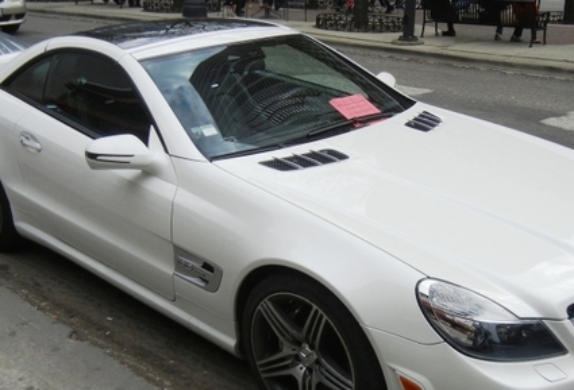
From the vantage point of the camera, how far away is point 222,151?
3469 mm

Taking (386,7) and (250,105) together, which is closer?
(250,105)

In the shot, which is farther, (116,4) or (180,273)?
(116,4)

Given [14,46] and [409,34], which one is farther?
[409,34]

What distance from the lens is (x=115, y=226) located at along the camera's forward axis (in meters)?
3.77

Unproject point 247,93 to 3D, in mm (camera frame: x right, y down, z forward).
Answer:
(-199, -515, 3898)

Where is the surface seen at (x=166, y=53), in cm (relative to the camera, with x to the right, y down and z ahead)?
(-62, -73, 396)

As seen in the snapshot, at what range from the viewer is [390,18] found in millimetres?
20045

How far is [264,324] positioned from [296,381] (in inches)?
10.4

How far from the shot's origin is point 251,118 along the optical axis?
148 inches

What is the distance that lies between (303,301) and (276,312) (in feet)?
0.53

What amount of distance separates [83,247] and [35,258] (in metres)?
0.99

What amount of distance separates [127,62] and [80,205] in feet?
2.56

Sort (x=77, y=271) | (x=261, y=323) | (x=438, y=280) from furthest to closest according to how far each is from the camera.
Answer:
(x=77, y=271)
(x=261, y=323)
(x=438, y=280)

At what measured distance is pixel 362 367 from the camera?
2693 mm

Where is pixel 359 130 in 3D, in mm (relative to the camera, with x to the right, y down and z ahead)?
(370, -329, 3876)

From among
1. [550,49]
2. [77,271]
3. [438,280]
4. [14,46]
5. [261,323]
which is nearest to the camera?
[438,280]

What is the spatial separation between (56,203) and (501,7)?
12.5 m

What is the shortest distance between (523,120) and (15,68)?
594 centimetres

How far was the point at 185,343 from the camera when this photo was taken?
3871mm

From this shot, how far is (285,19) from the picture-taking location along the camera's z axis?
21078 mm

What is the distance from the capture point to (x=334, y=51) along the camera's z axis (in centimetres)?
478

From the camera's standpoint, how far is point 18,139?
441 cm
